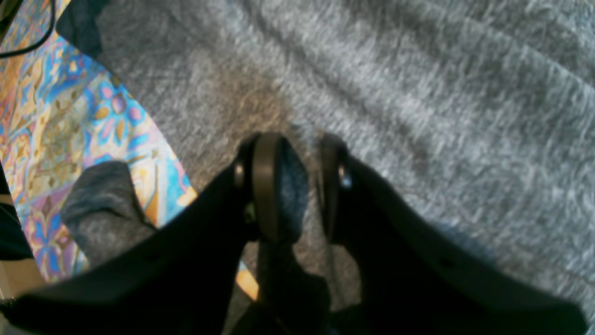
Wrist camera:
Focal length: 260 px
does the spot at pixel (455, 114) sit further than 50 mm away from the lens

yep

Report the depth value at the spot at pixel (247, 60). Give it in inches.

The camera is 5.5 in from the spot at pixel (247, 60).

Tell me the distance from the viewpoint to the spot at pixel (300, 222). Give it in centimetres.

Approximately 11.0 cm.

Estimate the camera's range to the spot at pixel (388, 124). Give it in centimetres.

11.4 cm.

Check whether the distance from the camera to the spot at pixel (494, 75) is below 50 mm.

nope

